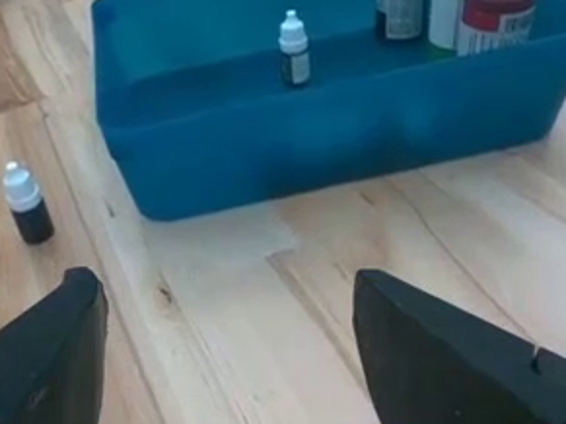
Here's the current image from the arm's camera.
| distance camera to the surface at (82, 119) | 17.0 in |
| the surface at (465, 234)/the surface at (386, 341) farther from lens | the surface at (465, 234) |
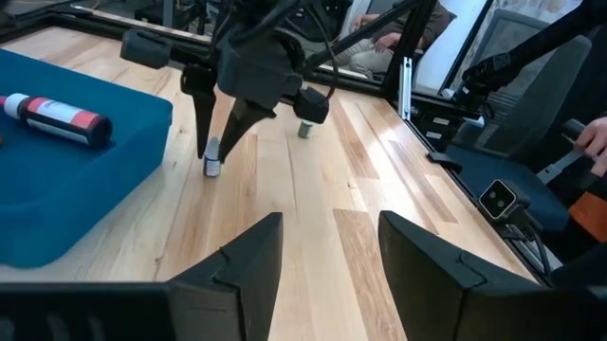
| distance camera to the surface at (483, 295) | 2.1 in |
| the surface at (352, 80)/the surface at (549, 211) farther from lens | the surface at (549, 211) |
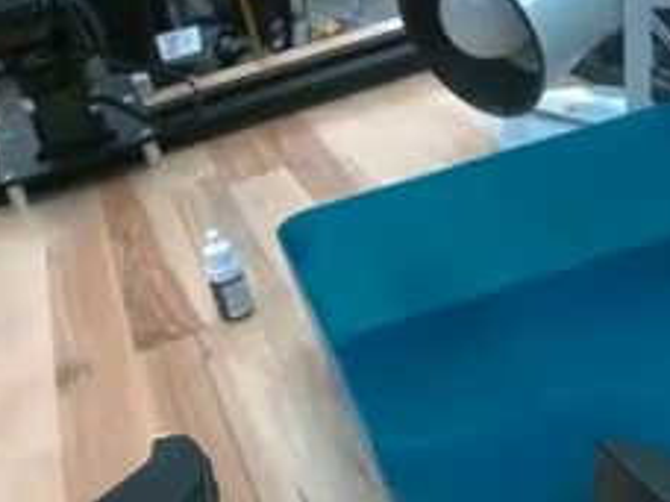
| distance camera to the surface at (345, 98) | 31.1 in |
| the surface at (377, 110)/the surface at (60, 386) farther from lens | the surface at (377, 110) |
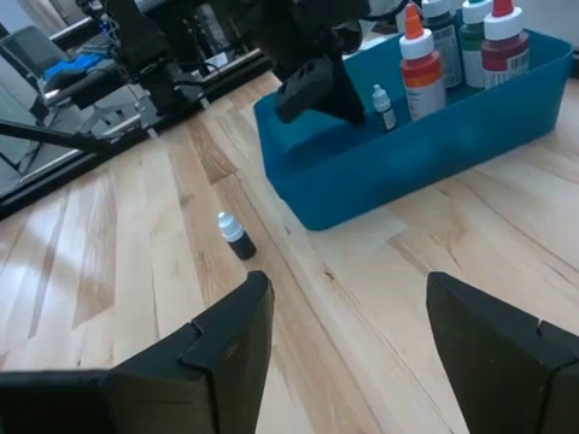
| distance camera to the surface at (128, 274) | 16.6 in |
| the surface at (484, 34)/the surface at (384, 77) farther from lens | the surface at (384, 77) |
